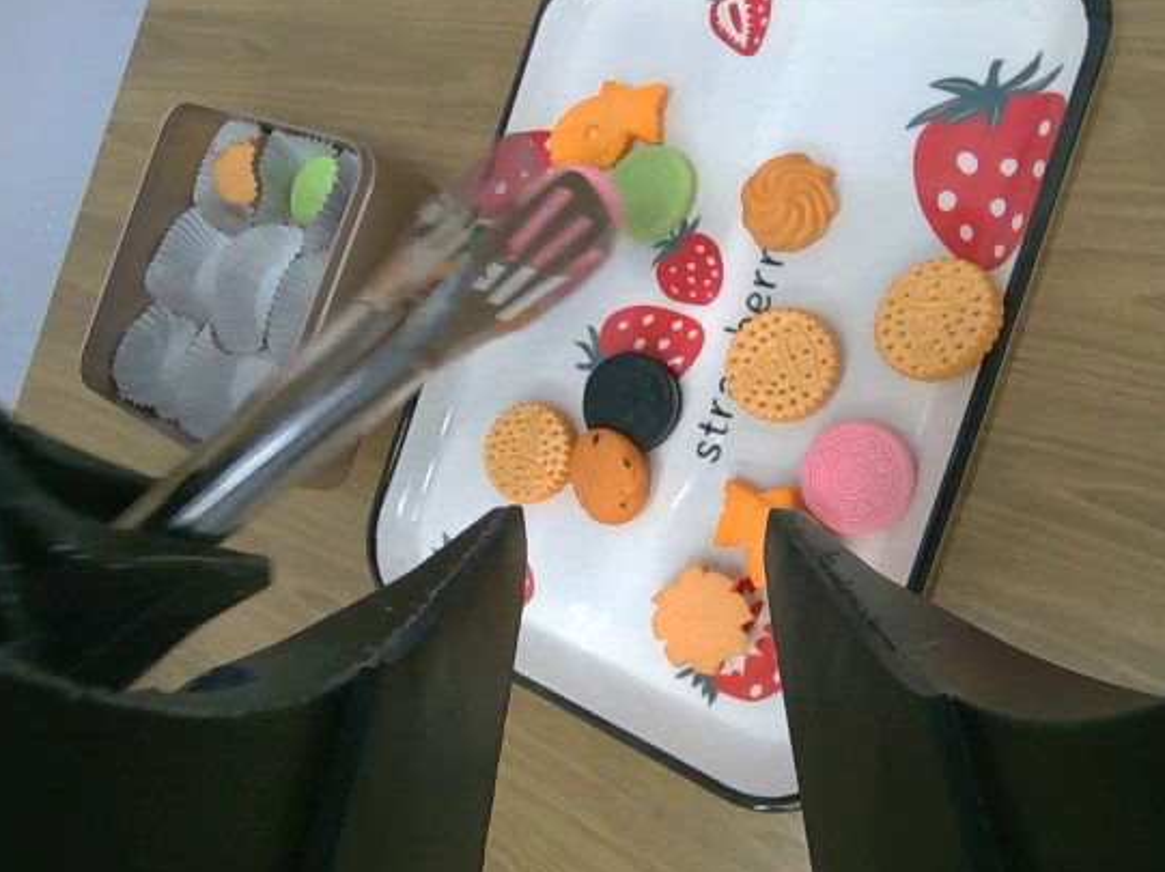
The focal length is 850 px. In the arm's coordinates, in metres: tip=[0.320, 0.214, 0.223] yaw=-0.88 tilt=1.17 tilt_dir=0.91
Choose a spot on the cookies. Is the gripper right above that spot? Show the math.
Cookies: pixel (784, 362)
Going straight down, the gripper lands at: (881, 588)
Error right in the picture ≈ -0.029 m
Error up in the picture ≈ 0.090 m
Picture right, in the arm's axes = (cos(yaw), sin(yaw)) = (cos(-0.88), sin(-0.88)) = (0.637, -0.771)
Picture up, in the arm's axes = (-sin(yaw), cos(yaw)) = (0.771, 0.637)
Move = error right × picture right + error up × picture up = -0.029 × (0.637, -0.771) + 0.090 × (0.771, 0.637) = (0.051, 0.080) m
New position = tip + move = (0.320, 0.214) + (0.051, 0.080) = (0.371, 0.294) m
Distance to move = √(0.051² + 0.080²) = 0.095 m
Lined up (within 0.02 m)? 0.095 ≥ 0.02, so no
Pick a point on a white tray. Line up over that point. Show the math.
White tray: pixel (868, 91)
Going straight down, the gripper lands at: (881, 588)
Error right in the picture ≈ 0.013 m
Error up in the picture ≈ 0.204 m
Picture right, in the arm's axes = (cos(yaw), sin(yaw)) = (cos(-0.88), sin(-0.88)) = (0.637, -0.771)
Picture up, in the arm's axes = (-sin(yaw), cos(yaw)) = (0.771, 0.637)
Move = error right × picture right + error up × picture up = 0.013 × (0.637, -0.771) + 0.204 × (0.771, 0.637) = (0.166, 0.120) m
New position = tip + move = (0.320, 0.214) + (0.166, 0.120) = (0.486, 0.334) m
Distance to move = √(0.166² + 0.120²) = 0.205 m
Lined up before moving (within 0.02 m)? 0.205 ≥ 0.02, so no
